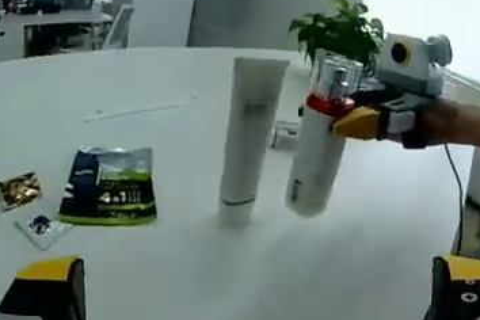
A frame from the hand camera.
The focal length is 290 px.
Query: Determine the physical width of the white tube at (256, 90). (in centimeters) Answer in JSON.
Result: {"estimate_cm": 4.0}
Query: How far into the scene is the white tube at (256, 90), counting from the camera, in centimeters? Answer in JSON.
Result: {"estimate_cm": 25.4}
